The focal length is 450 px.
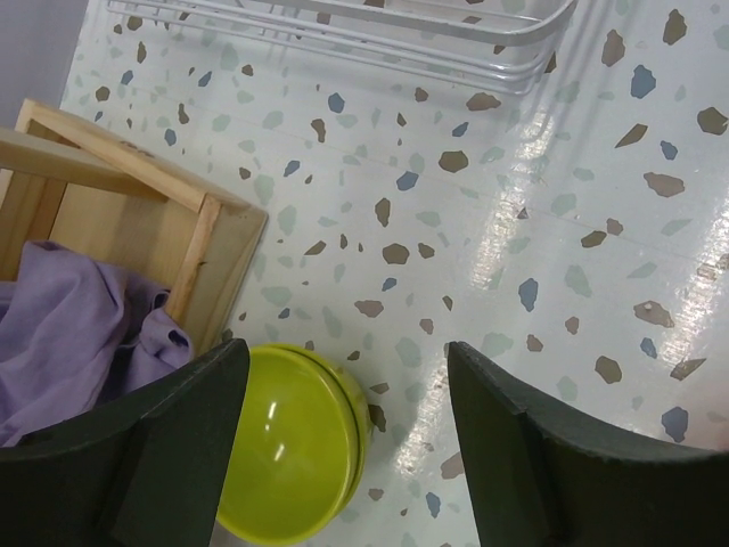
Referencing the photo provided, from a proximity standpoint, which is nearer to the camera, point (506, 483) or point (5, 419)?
point (506, 483)

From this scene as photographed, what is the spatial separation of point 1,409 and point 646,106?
42.9 cm

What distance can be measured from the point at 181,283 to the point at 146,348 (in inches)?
1.91

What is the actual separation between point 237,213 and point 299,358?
0.381ft

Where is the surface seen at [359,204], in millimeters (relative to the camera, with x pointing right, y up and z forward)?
(-9, 51, 311)

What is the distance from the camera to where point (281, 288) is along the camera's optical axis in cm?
33.2

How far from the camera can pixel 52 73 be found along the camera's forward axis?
17.17 inches

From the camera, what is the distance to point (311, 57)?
32.9 centimetres

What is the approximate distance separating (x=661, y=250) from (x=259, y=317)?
0.268 meters

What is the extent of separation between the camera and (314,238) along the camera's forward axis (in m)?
0.323

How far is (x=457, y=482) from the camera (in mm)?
280

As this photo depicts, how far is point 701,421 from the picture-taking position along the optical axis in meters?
0.234

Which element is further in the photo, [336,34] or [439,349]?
[336,34]

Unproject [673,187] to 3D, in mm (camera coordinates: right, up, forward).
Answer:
(167, 49, 242)

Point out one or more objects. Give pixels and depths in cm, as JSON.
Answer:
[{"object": "lime green bowl", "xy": [291, 445], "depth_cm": 29.5}]

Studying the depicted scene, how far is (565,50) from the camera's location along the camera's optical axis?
26.5cm

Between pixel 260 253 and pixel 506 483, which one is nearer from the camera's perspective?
pixel 506 483

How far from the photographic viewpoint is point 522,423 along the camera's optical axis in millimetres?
83
